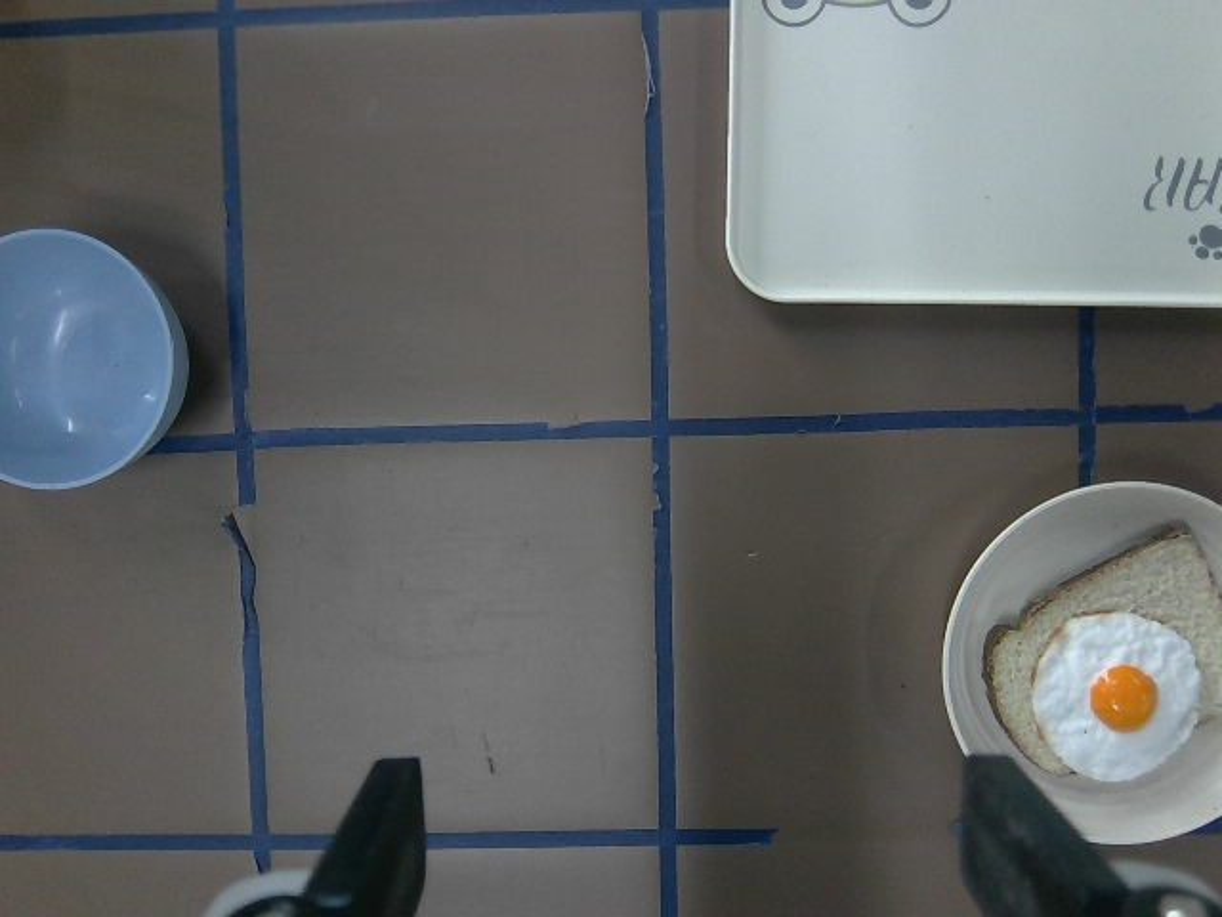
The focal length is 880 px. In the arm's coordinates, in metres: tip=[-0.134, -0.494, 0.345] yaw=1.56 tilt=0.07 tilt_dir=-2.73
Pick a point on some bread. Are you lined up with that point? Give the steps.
Bread: pixel (1159, 581)
Where the gripper would land: (656, 537)
Error right in the picture ≈ 0.274 m
Error up in the picture ≈ -0.023 m
Picture right, in the arm's axes = (cos(yaw), sin(yaw)) = (cos(1.56), sin(1.56)) = (0.011, 1.000)
Picture up, in the arm's axes = (-sin(yaw), cos(yaw)) = (-1.000, 0.011)
Move = error right × picture right + error up × picture up = 0.274 × (0.011, 1.000) + (-0.023) × (-1.000, 0.011) = (0.026, 0.274) m
New position = tip + move = (-0.134, -0.494) + (0.026, 0.274) = (-0.108, -0.220) m
Length of the move = √(0.026² + 0.274²) = 0.275 m
Lined up (within 0.02 m)? 0.275 ≥ 0.02, so no
